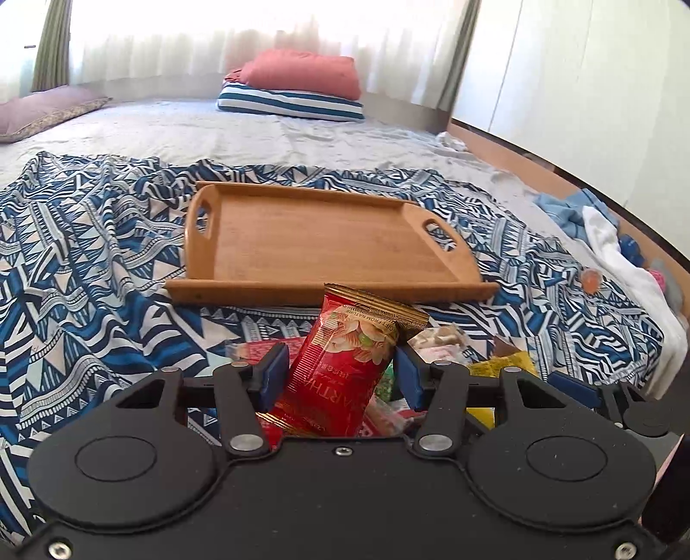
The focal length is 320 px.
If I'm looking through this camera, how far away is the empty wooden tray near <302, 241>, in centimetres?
39.3 cm.

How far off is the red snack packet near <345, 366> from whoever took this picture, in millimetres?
132 mm.

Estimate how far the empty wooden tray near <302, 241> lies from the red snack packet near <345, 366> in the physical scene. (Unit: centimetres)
27.7 cm.

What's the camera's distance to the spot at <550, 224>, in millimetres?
715 mm.

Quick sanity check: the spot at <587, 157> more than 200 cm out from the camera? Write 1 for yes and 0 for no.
0

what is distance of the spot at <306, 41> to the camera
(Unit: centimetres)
134.4 cm.

